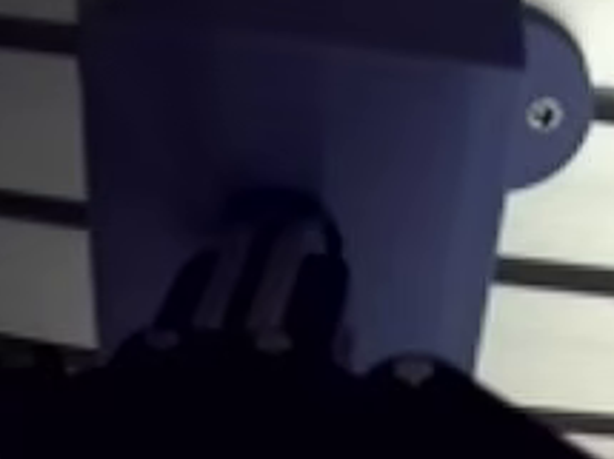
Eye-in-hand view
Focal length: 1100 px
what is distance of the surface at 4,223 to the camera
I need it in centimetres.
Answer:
About 29.2 centimetres.
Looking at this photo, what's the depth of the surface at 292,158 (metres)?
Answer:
Close to 0.187 metres.
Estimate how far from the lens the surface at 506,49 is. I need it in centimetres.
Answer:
17.8 centimetres from the camera.
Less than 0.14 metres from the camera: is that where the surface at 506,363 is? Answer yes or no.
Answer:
No.
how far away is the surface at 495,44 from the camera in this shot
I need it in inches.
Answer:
It's 7.1 inches away.
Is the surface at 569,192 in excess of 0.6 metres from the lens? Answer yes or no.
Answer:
No.
